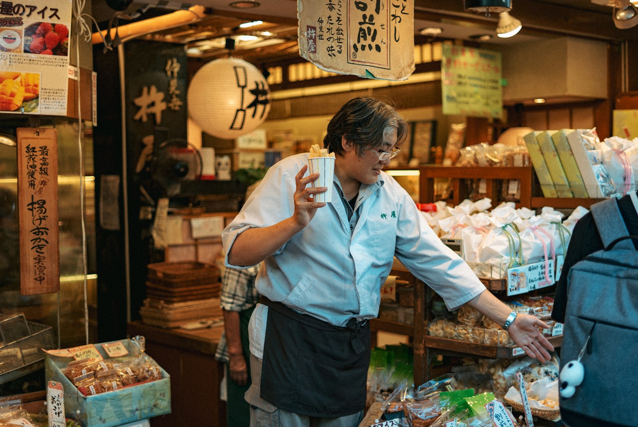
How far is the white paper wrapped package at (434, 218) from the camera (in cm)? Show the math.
Opposite edges: (417, 203), (440, 236)
Real size ≈ 19.8 cm
Size in pixels = √((440 − 417)² + (236 − 203)²) = 40 px
Focal length ≈ 630 px
Depth = focal length × real size / size in pixels = 630 × 19.8 / 40 = 311.9 cm
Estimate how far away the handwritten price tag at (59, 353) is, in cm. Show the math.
Opposite edges: (42, 349), (73, 356)
Real size ≈ 13.1 cm
Size in pixels = √((73 − 42)² + (356 − 349)²) = 32 px
Depth = focal length × real size / size in pixels = 630 × 13.1 / 32 = 257.9 cm
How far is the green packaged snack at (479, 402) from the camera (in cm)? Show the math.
Opposite edges: (468, 405), (495, 397)
Real size ≈ 10.5 cm
Size in pixels = √((495 − 468)² + (405 − 397)²) = 28 px
Depth = focal length × real size / size in pixels = 630 × 10.5 / 28 = 236.2 cm
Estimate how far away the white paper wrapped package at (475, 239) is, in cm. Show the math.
Opposite edges: (482, 212), (467, 261)
Real size ≈ 22.2 cm
Size in pixels = √((482 − 467)² + (261 − 212)²) = 51 px
Depth = focal length × real size / size in pixels = 630 × 22.2 / 51 = 274.2 cm
